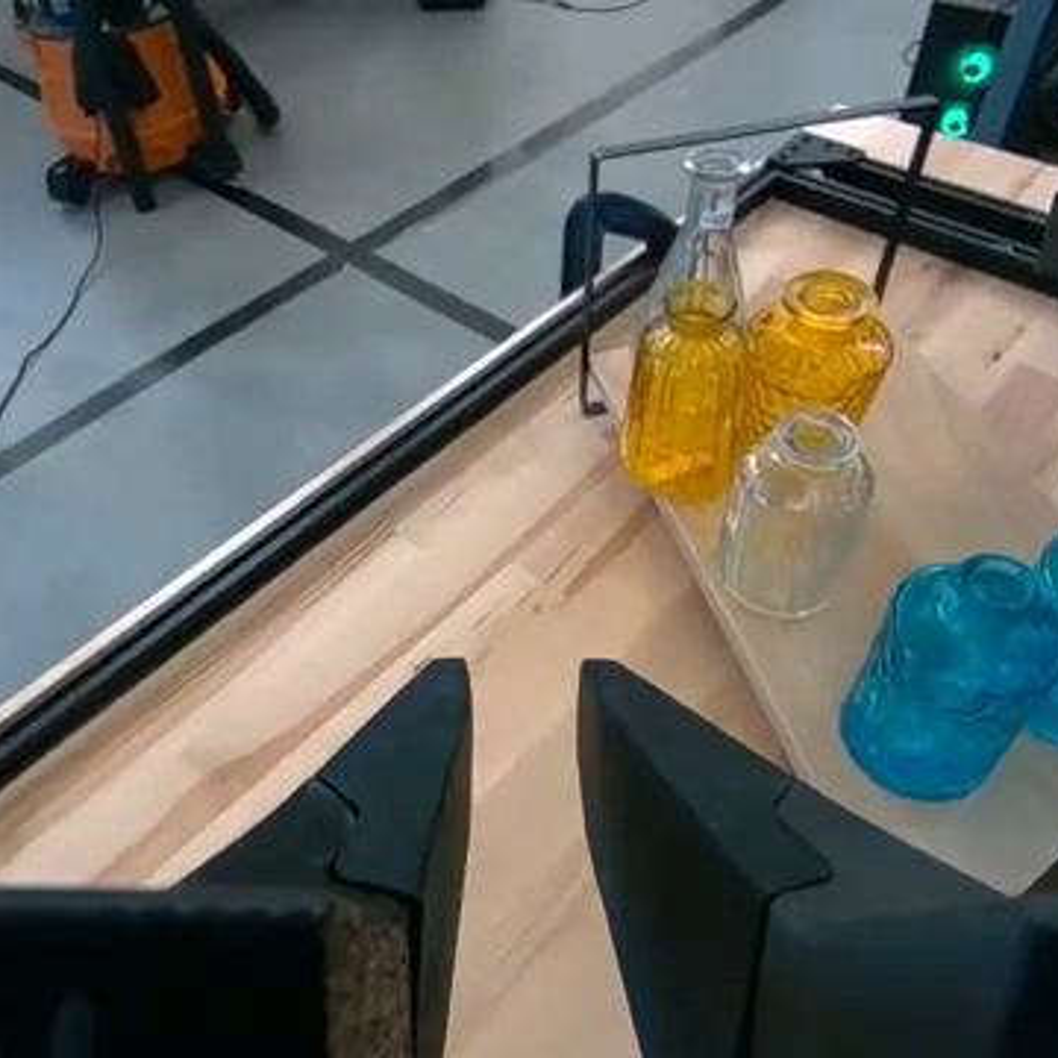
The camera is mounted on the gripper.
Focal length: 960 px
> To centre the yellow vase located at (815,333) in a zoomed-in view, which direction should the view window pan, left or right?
right
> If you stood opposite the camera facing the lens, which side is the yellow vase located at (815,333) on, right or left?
left
